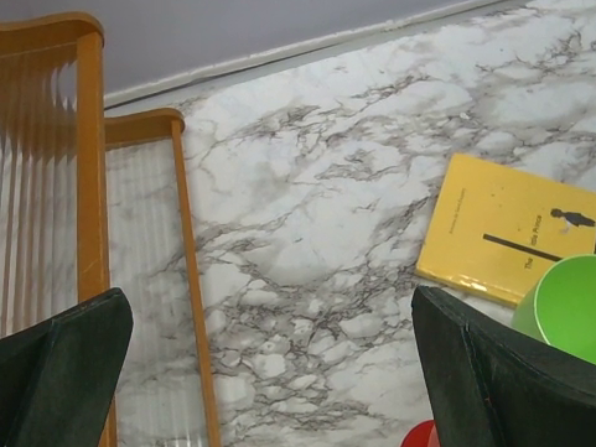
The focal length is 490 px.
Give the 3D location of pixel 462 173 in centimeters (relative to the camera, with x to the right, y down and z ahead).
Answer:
(17.4, -5.2, 51.5)

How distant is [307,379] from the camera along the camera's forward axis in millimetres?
436

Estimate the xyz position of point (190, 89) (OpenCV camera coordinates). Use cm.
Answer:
(-13.4, -16.7, 60.9)

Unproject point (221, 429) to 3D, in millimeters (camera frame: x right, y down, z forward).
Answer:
(-67, 180, 418)

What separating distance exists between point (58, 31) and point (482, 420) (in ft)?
1.502

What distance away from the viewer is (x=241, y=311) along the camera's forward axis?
46.8 centimetres

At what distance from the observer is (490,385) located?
9.4cm

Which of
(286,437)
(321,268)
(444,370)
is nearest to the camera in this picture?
(444,370)

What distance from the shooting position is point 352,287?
1.558 feet

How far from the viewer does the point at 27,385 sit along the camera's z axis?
9.0 centimetres

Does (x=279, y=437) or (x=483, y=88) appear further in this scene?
(x=483, y=88)

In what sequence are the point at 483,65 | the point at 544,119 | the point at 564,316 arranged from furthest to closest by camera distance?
1. the point at 483,65
2. the point at 544,119
3. the point at 564,316

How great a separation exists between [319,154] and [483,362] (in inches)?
18.41

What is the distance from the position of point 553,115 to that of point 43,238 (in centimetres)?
58.4

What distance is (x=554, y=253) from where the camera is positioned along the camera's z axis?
468 millimetres

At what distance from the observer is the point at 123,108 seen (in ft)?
1.985

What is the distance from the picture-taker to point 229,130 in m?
0.574

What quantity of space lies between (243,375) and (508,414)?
379 millimetres

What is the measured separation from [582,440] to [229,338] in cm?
41.3

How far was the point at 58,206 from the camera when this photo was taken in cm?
52.8

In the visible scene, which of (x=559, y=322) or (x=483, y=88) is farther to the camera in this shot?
(x=483, y=88)

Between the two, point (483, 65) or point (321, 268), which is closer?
point (321, 268)

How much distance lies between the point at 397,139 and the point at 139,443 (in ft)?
1.339
